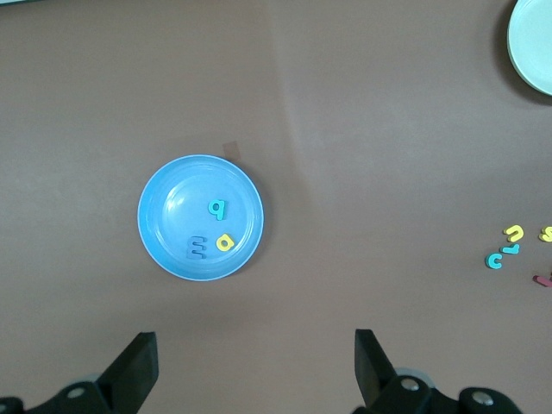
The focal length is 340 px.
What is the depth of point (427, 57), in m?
0.53
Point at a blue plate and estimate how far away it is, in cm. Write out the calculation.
Position in the image: (167, 215)
Edges: (137, 217), (264, 217)
Size in pixels = 264 − 137 = 127 px
Actual size ≈ 19.9 cm
Depth = focal length × actual size / size in pixels = 340 × 19.9 / 127 = 53.3 cm
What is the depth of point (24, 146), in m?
0.55
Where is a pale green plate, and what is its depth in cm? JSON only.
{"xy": [535, 42], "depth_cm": 51.3}
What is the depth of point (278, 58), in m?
0.53
